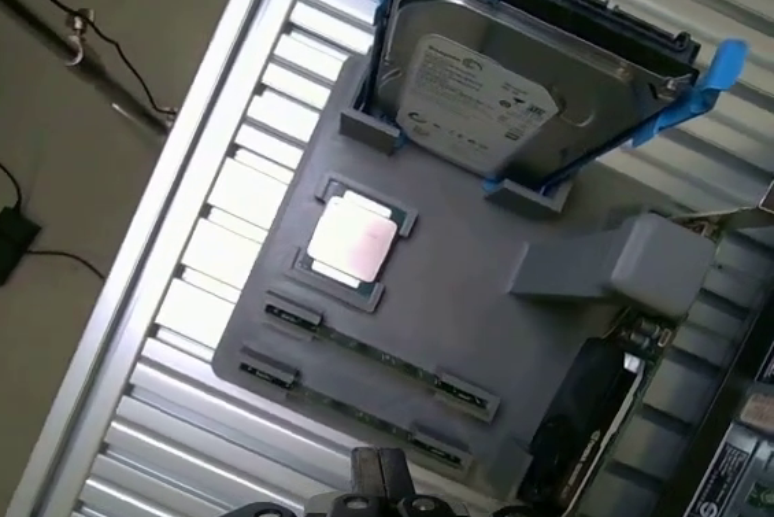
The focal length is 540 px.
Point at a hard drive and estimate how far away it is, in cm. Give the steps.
Pixel: (517, 84)
Edge pixels: (383, 8), (635, 129)
Apparent size = sqrt((635 - 383)^2 + (129 - 8)^2) = 280 px
Actual size ≈ 10.4 cm
Depth = focal length * actual size / apparent size = 540 * 10.4 / 280 = 20.1 cm
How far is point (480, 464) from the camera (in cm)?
32.4
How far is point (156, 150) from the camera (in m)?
1.17
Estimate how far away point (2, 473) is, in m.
1.21
